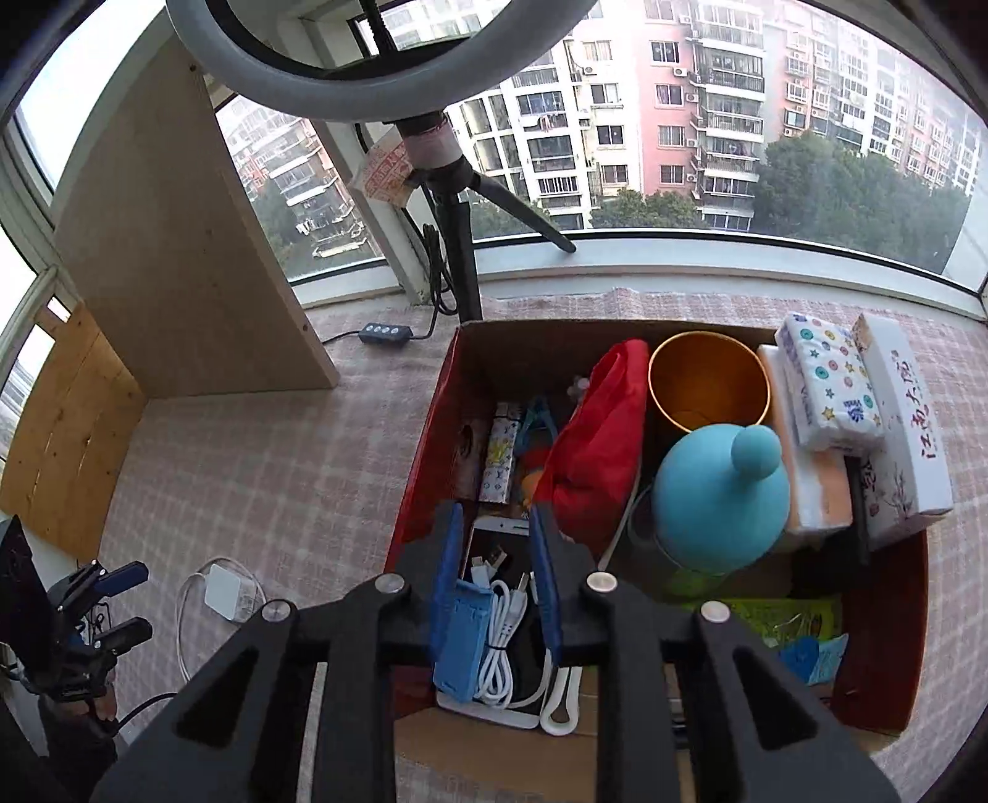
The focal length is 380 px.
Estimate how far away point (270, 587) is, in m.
0.27
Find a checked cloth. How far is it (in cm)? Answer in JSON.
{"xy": [259, 457], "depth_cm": 34.3}
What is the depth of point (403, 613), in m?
0.07
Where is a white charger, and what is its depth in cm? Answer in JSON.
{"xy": [231, 593], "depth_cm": 24.7}
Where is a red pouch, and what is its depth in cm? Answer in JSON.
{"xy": [596, 445], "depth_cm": 15.2}
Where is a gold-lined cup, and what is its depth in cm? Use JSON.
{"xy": [709, 383], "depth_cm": 21.4}
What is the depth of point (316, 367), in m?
0.34
